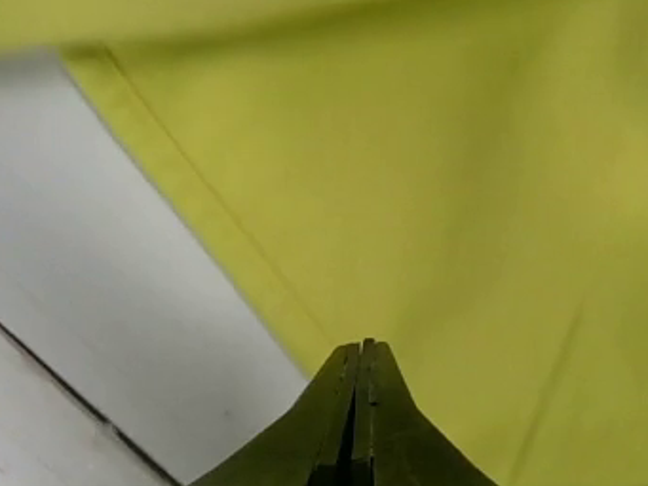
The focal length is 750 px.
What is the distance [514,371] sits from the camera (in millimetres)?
216

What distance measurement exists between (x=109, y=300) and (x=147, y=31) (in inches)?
3.49

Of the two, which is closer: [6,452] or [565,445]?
[565,445]

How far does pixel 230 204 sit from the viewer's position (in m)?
0.244

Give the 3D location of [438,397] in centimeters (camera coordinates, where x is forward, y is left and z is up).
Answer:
(21.9, -3.4, -4.6)

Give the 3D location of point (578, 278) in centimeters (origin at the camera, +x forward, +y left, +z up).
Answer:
(21.4, -7.4, -1.0)

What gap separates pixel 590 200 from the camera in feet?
0.703

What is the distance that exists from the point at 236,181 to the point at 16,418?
0.109 m

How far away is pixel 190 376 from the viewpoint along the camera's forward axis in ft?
0.808

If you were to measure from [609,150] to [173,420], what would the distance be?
0.524ft

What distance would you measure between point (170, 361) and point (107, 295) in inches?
1.22

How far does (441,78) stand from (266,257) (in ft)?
0.254

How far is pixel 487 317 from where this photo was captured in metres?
0.218

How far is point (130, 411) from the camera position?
250 mm

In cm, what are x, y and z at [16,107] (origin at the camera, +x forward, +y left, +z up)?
(26.7, 10.5, 4.6)

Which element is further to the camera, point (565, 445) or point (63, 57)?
point (63, 57)

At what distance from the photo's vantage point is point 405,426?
0.098m

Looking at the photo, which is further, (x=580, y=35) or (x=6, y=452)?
(x=6, y=452)

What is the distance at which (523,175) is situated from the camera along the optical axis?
0.220m

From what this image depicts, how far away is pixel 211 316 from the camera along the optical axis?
0.246 metres

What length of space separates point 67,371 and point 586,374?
16.7 cm
